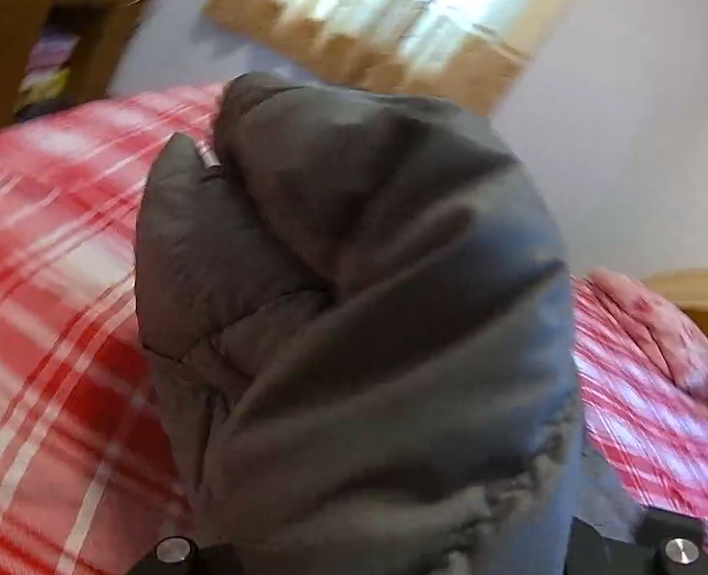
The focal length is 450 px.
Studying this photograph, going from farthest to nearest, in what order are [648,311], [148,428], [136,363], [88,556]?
[648,311] > [136,363] > [148,428] > [88,556]

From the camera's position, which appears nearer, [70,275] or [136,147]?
[70,275]

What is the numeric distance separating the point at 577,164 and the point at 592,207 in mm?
264

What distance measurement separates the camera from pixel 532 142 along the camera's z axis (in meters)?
2.018

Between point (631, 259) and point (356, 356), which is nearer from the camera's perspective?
point (356, 356)

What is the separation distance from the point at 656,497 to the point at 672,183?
80.52 inches

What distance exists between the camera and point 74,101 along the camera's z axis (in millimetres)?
1618

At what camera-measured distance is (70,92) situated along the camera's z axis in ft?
5.196

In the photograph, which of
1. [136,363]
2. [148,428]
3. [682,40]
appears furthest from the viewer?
[682,40]

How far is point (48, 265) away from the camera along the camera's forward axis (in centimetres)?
24.6

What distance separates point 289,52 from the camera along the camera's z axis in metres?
1.823

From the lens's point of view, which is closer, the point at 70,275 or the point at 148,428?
the point at 148,428

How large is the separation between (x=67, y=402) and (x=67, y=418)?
1.0 centimetres

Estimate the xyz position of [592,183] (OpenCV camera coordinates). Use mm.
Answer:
(1246, -574, 2089)

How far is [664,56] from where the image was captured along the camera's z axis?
1.723 meters

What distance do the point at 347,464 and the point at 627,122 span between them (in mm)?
2508

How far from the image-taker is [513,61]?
182.1 cm

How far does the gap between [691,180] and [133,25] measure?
2805 millimetres

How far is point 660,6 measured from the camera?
1.596m

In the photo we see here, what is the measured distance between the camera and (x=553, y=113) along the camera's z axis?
76.39 inches

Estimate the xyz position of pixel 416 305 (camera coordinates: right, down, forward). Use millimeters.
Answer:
(10, 3, 74)

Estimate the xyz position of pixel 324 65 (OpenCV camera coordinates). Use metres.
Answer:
(-0.162, -1.005, 1.853)

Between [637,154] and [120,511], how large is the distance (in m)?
2.587
